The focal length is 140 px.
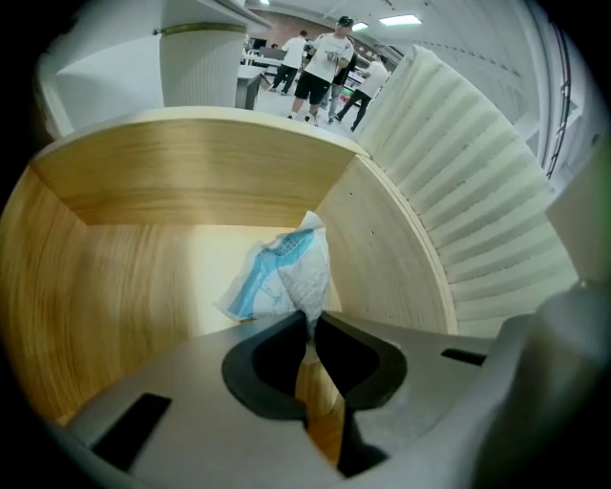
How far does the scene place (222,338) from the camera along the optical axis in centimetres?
5.7

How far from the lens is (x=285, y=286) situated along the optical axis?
0.106 metres

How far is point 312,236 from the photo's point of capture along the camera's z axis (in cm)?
10.8

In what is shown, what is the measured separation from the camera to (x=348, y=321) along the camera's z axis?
8.0cm

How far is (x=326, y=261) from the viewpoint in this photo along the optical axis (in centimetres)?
10.4

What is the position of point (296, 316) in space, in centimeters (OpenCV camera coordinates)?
(-0.8, 5.0, 8.9)

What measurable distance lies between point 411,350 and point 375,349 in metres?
0.015

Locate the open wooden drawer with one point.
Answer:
(190,181)

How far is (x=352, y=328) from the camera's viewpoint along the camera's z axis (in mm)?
70

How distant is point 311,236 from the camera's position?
10.8 centimetres

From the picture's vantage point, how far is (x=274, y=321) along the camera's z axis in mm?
80

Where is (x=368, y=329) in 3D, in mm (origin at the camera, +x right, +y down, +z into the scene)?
(32, 47, 66)

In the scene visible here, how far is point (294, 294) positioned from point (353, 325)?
0.151ft
